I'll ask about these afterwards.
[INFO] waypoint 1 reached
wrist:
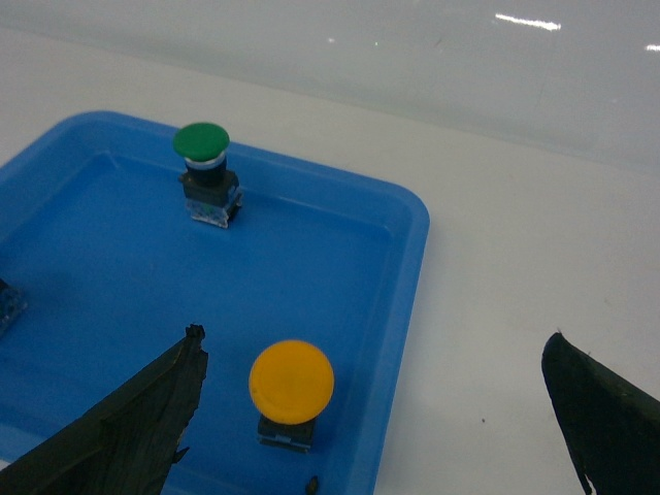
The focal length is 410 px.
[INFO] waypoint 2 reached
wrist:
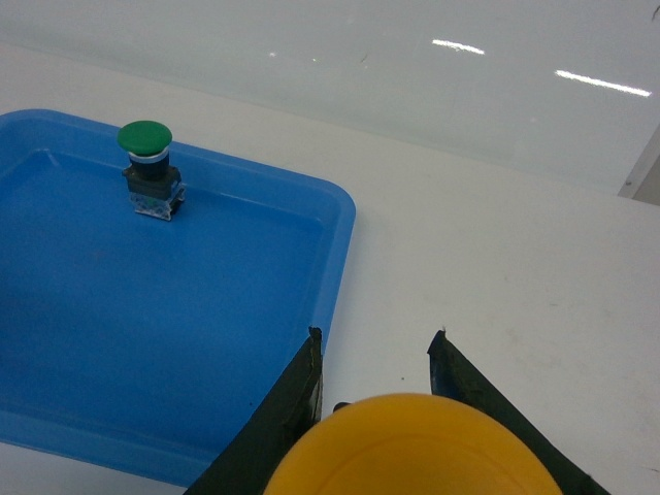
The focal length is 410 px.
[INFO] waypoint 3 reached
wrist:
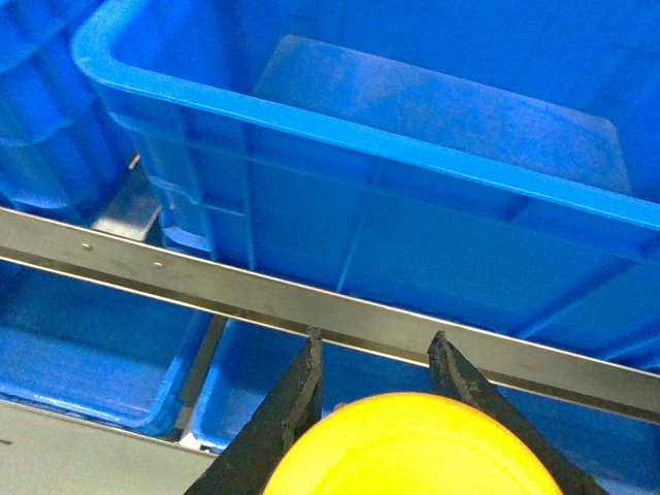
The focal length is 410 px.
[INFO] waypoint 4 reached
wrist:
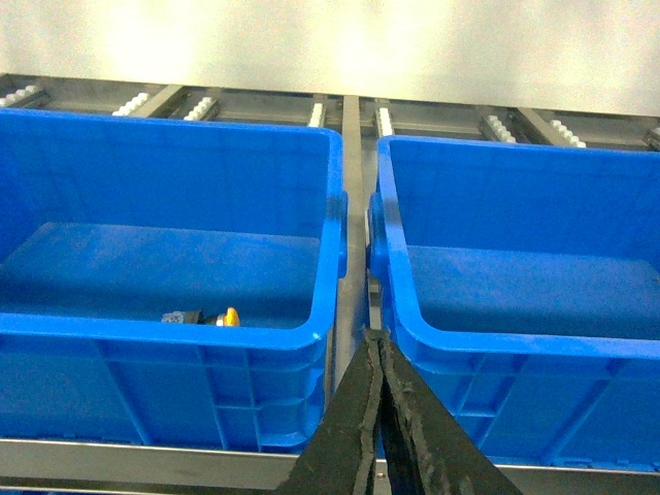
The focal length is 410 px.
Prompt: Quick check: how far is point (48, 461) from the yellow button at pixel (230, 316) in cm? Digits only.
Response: 18.5

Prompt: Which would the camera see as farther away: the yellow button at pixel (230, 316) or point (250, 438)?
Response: yellow button at pixel (230, 316)

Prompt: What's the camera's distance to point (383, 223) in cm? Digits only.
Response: 36.8

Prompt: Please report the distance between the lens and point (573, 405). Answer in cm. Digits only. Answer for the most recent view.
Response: 28.7

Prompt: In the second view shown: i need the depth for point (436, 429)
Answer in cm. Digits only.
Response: 6.3

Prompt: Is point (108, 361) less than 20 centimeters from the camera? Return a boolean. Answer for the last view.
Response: False

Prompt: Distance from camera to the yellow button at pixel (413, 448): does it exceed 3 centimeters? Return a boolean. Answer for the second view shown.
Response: True

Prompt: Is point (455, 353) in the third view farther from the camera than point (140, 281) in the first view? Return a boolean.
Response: False

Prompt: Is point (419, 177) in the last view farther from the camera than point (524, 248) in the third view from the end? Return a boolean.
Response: True

